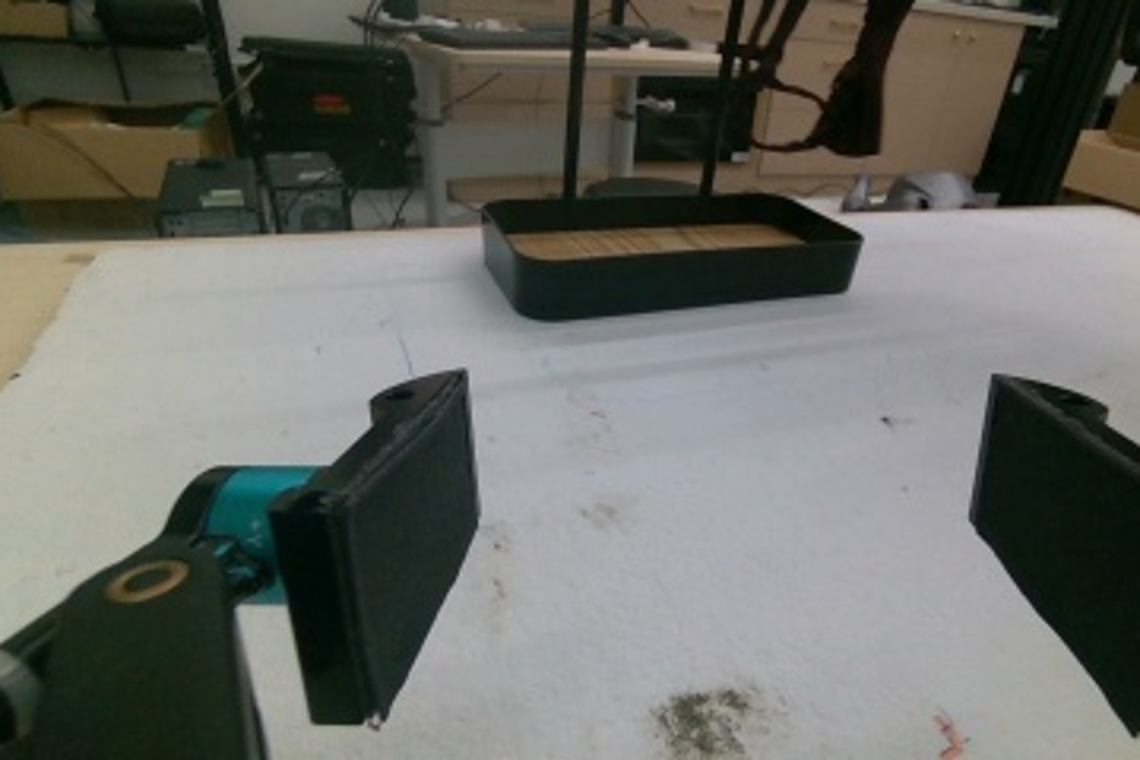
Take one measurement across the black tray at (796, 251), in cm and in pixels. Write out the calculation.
Actual span: about 19.9 cm
Edge pixels: (487, 261), (860, 247)
Span in the image = sqrt((860 - 487)^2 + (261 - 247)^2) = 373 px
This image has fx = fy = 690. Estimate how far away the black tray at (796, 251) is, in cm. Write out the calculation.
Depth = focal length * actual span / span in the image = 690 * 19.9 / 373 = 36.8 cm
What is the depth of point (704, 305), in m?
0.356
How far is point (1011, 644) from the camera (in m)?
0.184
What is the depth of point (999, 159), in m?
3.073
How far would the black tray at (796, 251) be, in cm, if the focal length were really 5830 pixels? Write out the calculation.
Depth = focal length * actual span / span in the image = 5830 * 19.9 / 373 = 311.0 cm
